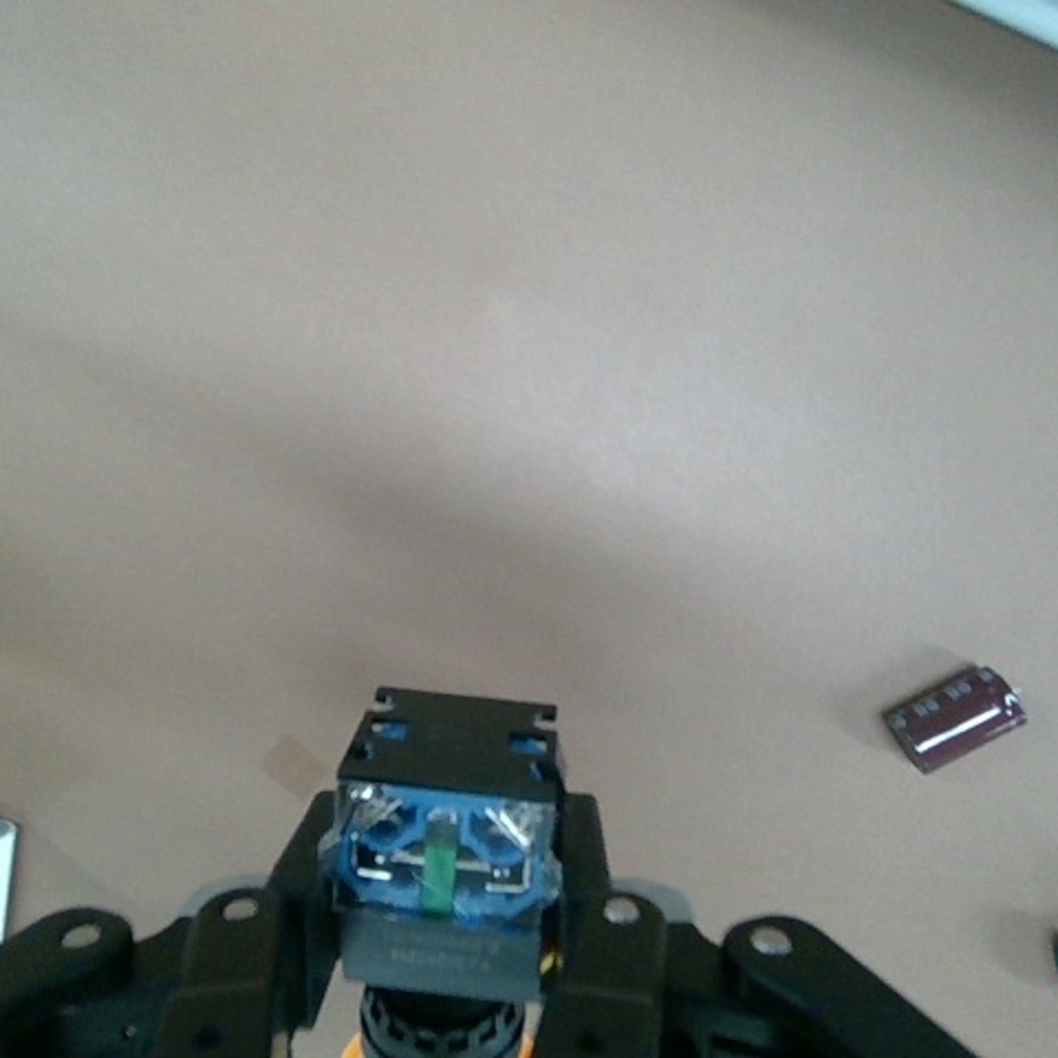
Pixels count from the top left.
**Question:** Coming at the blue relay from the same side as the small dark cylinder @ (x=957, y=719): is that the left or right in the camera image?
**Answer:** Right

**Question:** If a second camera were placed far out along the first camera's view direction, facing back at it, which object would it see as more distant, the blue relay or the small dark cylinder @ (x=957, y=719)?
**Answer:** The blue relay

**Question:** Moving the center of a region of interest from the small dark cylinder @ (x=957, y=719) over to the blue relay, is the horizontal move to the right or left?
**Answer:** Left

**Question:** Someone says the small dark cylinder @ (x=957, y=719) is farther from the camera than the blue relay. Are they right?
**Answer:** Yes

